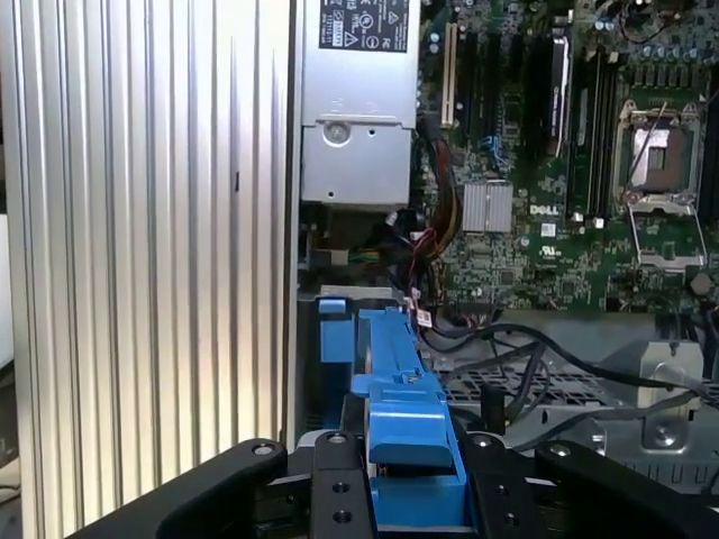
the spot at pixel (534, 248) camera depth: 40.9 centimetres.
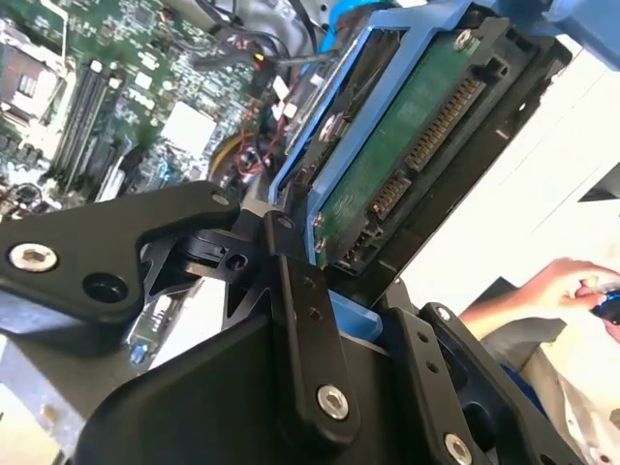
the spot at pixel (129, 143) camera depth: 41.8 centimetres.
